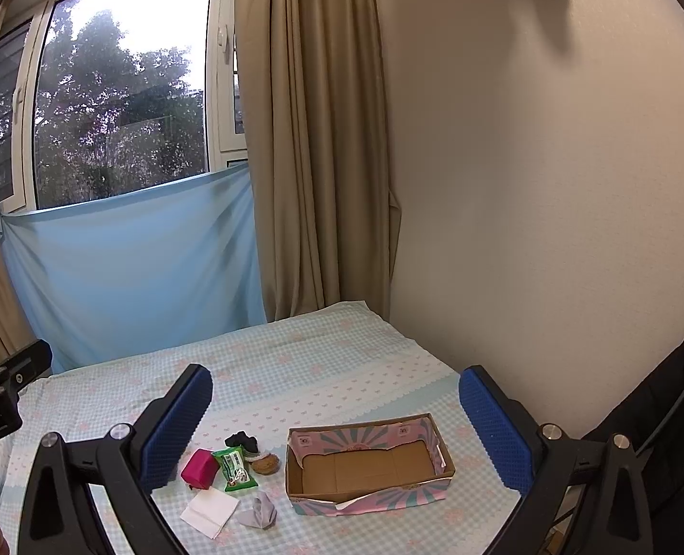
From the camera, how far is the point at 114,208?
83.1 cm

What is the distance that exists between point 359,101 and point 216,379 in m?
1.052

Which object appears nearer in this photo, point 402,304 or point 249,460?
point 249,460

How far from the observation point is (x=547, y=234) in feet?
1.904

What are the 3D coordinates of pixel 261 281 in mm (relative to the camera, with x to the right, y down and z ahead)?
(-313, 16, 1121)

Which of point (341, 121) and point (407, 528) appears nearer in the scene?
point (407, 528)

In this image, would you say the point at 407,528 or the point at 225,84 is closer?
the point at 407,528

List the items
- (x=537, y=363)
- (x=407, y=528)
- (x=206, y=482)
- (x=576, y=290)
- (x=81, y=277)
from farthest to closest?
1. (x=81, y=277)
2. (x=537, y=363)
3. (x=576, y=290)
4. (x=206, y=482)
5. (x=407, y=528)

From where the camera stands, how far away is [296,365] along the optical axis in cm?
83.4

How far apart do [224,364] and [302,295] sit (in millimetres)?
433

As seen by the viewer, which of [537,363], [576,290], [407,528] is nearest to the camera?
[407,528]

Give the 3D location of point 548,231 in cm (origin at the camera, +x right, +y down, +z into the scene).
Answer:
(49.4, -11.3, 57.6)

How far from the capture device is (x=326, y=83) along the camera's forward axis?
2.877ft

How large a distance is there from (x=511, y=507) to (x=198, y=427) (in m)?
0.723

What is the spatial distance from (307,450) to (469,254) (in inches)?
27.27

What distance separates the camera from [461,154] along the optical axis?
764 mm

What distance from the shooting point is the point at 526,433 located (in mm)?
68

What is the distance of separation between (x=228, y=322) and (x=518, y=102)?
130.4 centimetres

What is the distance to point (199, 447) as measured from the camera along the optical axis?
541 millimetres

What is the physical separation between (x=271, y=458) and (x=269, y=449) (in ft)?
0.187

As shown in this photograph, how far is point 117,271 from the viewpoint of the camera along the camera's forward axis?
2.940 ft

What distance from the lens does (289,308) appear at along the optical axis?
1.150m

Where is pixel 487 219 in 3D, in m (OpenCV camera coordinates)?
(0.406, -0.164, 0.742)
